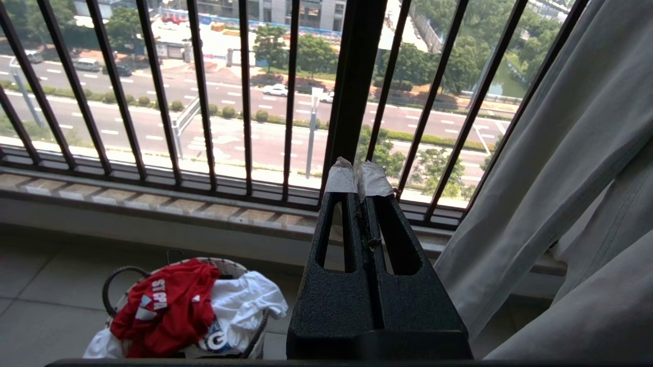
Query: Give me the range from the camera to pixel <174, 324>.
Result: The depth is 25.7 inches.
Query: how about pixel <160, 348>, is it farther than 10 inches from the camera
Result: yep
Query: If I'm looking through this camera, how far away is pixel <314, 213>?
Result: Somewhere near 49.7 inches.
Query: If I drew a straight line from pixel <160, 348> to pixel <314, 213>, how long would it be?
Result: Approximately 27.9 inches.
